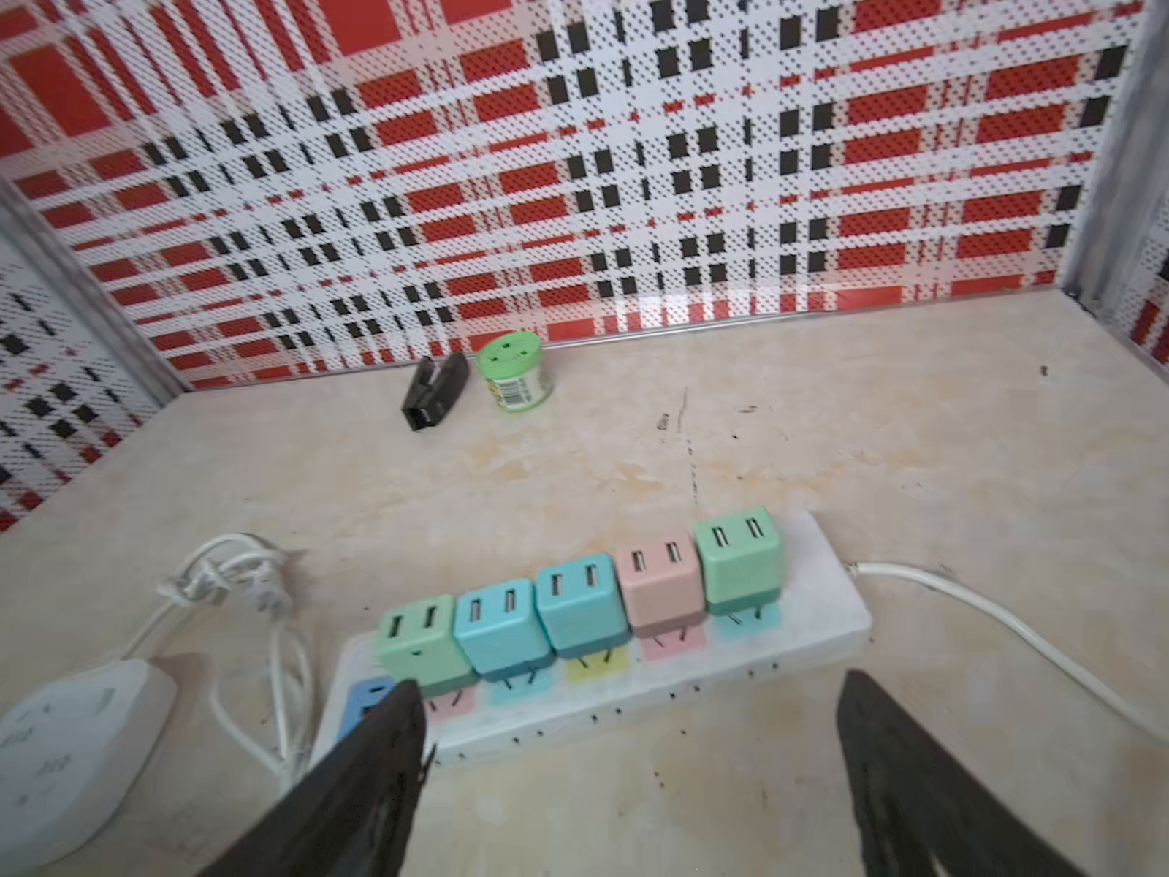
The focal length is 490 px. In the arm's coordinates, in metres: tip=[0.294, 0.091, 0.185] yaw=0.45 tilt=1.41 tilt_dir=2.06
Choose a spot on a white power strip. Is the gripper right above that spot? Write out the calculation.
White power strip: at (44, 780)
Going straight down, the gripper lands: below the image
Offset right in the image: about -0.361 m
Offset up in the image: about 0.069 m
Image right, in the arm's axes = (cos(yaw), sin(yaw)) = (cos(0.45), sin(0.45)) = (0.900, 0.435)
Image up, in the arm's axes = (-sin(yaw), cos(yaw)) = (-0.435, 0.900)
Move = offset right * image right + offset up * image up = -0.361 * (0.900, 0.435) + 0.069 * (-0.435, 0.900) = (-0.355, -0.095) m
New position = tip + move = (0.294, 0.091) + (-0.355, -0.095) = (-0.061, -0.004) m
Length of the move = sqrt((-0.355)^2 + (-0.095)^2) = 0.367 m
Lined up (within 0.02 m)? 0.367 >= 0.02, so no
